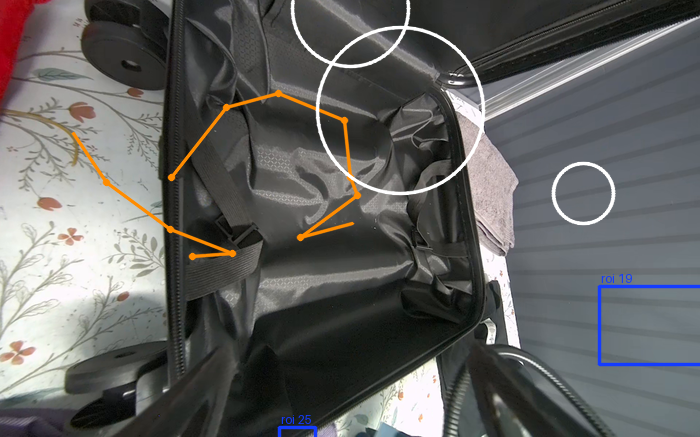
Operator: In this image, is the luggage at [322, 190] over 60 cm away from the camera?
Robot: No.
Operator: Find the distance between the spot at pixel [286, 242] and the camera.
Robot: 26.7 cm.
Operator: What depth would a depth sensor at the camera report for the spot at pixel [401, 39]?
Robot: 28.8 cm.
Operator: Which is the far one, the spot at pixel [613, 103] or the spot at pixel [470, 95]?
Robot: The spot at pixel [470, 95].
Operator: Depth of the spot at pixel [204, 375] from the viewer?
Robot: 7.8 cm.
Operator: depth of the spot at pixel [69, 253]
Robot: 18.5 cm.
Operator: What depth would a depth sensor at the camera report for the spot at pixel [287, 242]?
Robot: 26.7 cm.
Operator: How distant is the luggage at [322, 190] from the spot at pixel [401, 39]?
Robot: 19.0 cm.
